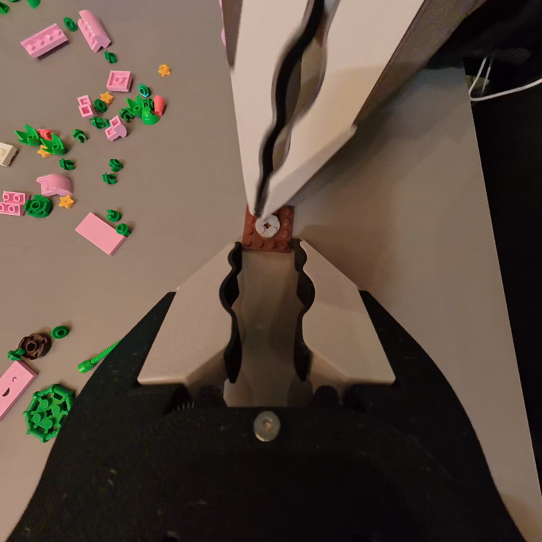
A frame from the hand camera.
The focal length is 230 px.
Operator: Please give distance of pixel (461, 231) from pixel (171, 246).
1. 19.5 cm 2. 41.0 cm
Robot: 1.
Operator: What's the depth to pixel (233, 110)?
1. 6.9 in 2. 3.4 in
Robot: 1.
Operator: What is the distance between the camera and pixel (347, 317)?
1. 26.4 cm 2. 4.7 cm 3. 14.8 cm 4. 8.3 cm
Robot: 4.
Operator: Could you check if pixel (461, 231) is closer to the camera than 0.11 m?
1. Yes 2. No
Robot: 2.
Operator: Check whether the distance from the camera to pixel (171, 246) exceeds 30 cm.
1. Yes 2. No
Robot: 2.
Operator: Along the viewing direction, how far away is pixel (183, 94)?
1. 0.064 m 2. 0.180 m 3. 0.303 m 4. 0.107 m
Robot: 2.
